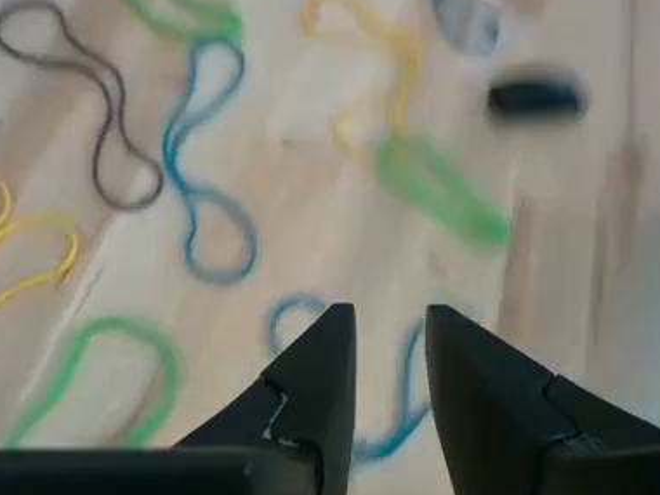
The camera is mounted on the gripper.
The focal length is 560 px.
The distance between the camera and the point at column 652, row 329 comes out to 25.8 centimeters.
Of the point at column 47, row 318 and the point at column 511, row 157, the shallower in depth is the point at column 47, row 318.
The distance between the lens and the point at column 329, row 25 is 31.7 centimeters.
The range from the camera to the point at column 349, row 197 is 27.1 centimeters.
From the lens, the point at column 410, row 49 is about 31.6 centimeters away.
